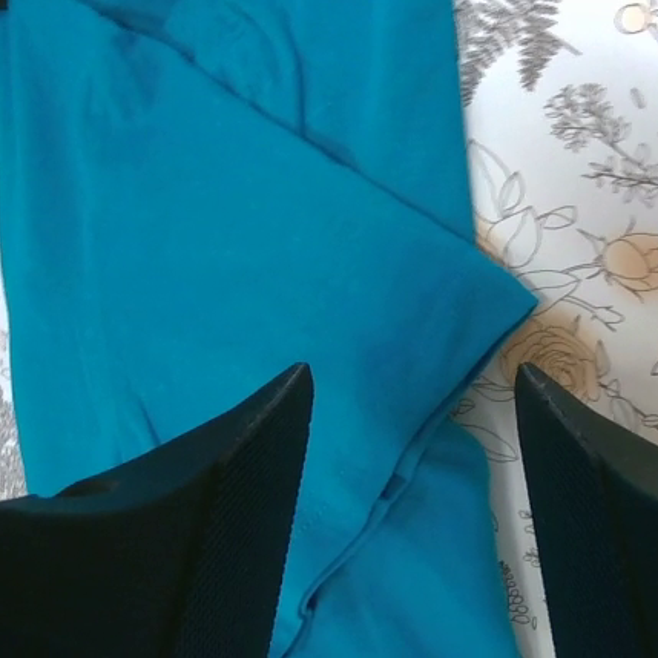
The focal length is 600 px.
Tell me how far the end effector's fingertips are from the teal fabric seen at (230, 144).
~11 cm.
